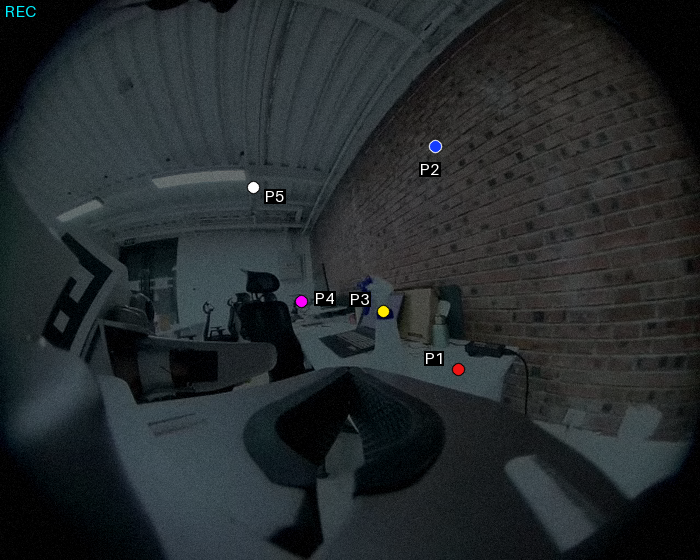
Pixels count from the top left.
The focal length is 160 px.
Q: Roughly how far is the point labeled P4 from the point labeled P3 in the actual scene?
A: 2830 millimetres.
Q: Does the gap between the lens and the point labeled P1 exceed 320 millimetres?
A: Yes.
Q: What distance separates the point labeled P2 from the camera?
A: 733 millimetres.
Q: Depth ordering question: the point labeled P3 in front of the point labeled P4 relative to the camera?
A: Yes.
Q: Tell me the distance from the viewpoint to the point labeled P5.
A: 2066 millimetres.
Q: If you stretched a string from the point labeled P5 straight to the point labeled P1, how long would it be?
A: 2938 millimetres.
